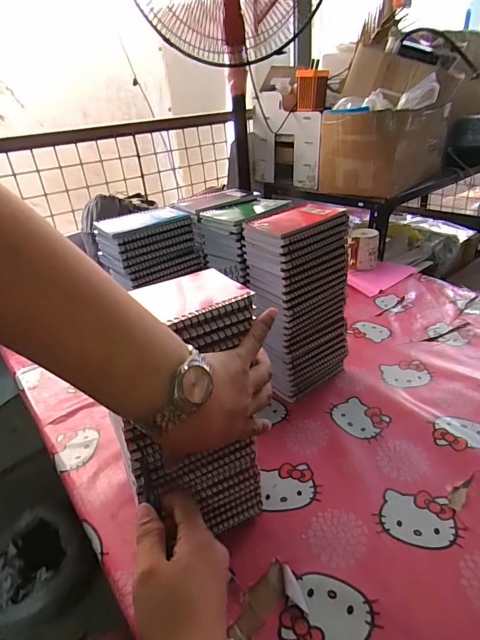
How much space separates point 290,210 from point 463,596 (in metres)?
0.502

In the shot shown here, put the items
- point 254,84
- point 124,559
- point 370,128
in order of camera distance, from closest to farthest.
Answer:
point 124,559 → point 370,128 → point 254,84

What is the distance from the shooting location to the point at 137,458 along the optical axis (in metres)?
0.356

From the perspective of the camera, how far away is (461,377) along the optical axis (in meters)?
0.661

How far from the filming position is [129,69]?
171.1 cm

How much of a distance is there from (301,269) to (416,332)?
371mm

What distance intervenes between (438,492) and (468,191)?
1.539 meters

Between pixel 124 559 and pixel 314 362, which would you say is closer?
pixel 124 559

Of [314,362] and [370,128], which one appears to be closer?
[314,362]

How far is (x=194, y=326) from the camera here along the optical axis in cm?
32.9

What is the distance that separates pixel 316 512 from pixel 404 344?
404 mm

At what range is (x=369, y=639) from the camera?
14.14 inches

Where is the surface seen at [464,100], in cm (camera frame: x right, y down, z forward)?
(73.7, -72.3, 129.9)

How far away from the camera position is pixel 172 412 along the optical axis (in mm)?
242

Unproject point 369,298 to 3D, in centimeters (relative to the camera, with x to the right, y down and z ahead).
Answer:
(30.3, -4.9, 92.3)

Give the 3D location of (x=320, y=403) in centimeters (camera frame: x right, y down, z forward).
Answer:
(12.9, 13.4, 63.5)

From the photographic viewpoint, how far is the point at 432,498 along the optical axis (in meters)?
0.475

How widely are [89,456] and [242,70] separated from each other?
85.9cm

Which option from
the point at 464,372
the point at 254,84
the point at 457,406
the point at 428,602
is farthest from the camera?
the point at 254,84

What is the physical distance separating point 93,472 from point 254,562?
10.07 inches

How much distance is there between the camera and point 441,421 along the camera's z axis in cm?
57.7

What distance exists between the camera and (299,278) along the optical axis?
1.818 ft

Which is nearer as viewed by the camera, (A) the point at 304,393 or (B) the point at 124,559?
(B) the point at 124,559
